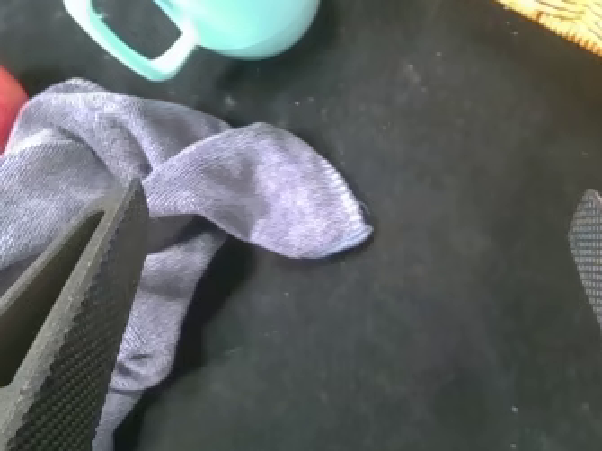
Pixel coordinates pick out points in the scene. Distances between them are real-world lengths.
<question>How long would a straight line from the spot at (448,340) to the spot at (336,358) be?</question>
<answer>roughly 4.6 centimeters</answer>
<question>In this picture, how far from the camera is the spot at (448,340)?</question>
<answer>roughly 23.0 centimeters</answer>
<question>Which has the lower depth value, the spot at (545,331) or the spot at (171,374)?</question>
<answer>the spot at (545,331)</answer>
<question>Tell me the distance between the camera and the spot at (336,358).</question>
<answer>roughly 24.1 centimeters</answer>
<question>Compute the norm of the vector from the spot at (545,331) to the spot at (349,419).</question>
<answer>roughly 8.4 centimeters</answer>
